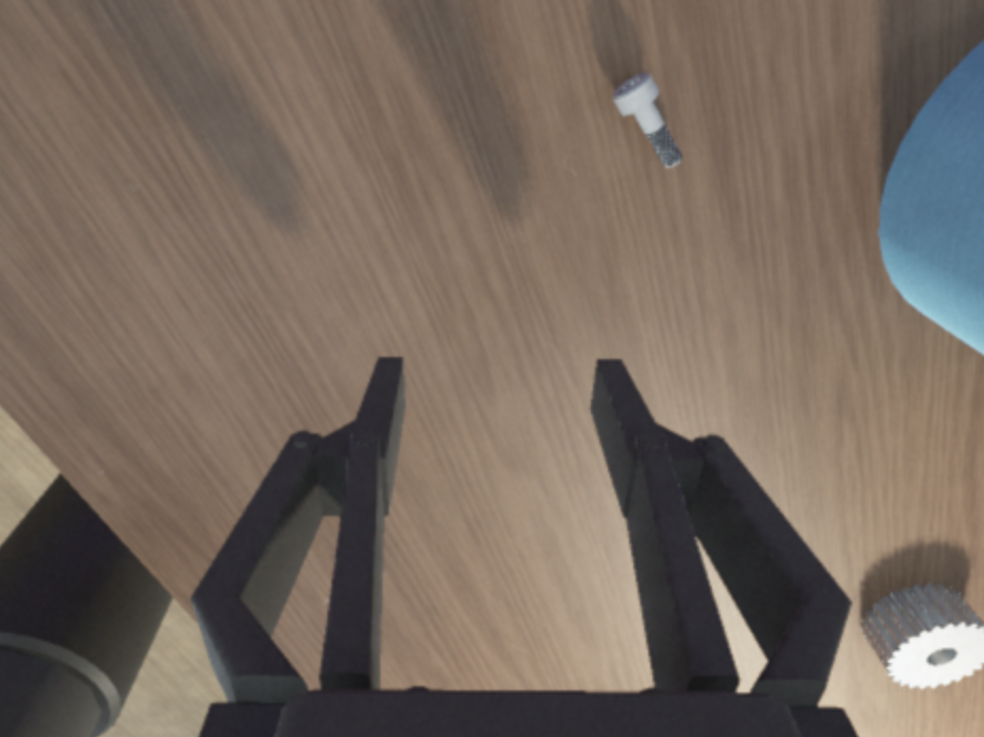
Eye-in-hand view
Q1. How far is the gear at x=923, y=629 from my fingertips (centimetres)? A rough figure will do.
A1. Distance is 24 cm.

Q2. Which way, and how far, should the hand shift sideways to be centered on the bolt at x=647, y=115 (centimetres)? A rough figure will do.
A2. Looks like 4 cm to the right.

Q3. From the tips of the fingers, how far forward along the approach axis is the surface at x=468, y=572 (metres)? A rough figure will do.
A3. The surface at x=468, y=572: 0.03 m.

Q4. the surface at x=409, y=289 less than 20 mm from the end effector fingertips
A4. No

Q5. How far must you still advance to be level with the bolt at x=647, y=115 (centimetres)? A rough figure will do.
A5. Close to 2 cm.

